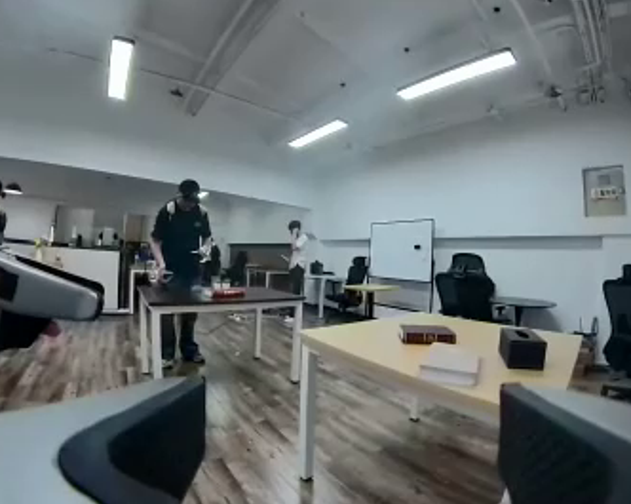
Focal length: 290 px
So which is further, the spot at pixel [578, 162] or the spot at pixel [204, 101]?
spot at pixel [204, 101]
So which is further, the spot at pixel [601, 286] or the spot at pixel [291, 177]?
spot at pixel [291, 177]
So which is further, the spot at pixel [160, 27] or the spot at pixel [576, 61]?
spot at pixel [160, 27]
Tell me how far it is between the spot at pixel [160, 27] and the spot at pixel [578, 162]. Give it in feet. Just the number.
16.2
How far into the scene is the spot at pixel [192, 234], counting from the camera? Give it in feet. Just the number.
8.0
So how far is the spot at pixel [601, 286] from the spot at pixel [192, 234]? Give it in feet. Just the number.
13.5
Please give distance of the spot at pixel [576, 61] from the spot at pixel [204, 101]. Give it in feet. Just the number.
16.0
